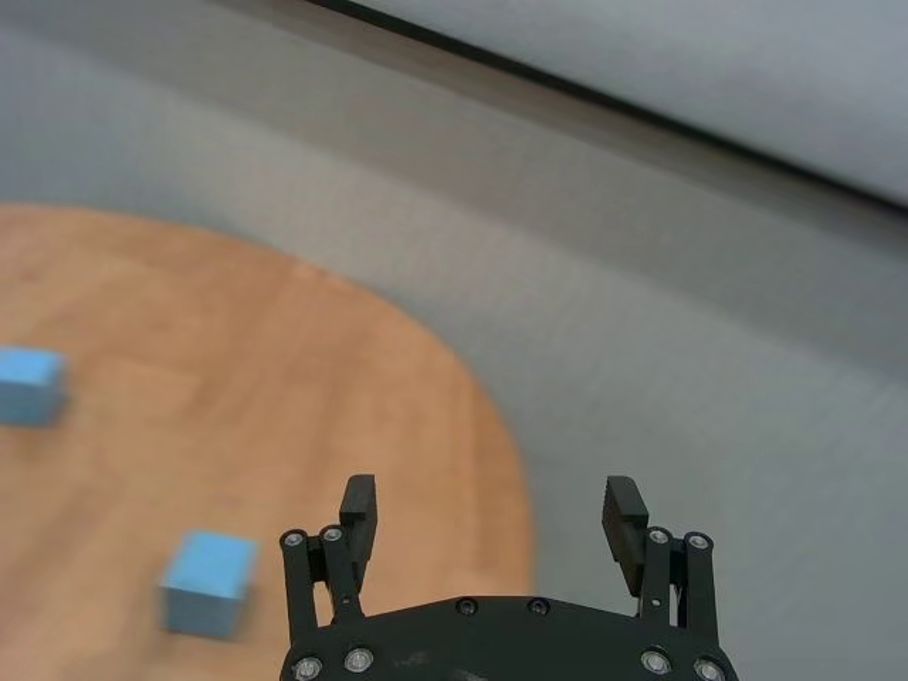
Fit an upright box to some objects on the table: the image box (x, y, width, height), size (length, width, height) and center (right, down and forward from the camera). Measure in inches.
blue cube: [160, 531, 98, 107], [1.3, 1.2, 1.2], [-4.3, 4.4, 9.7] in

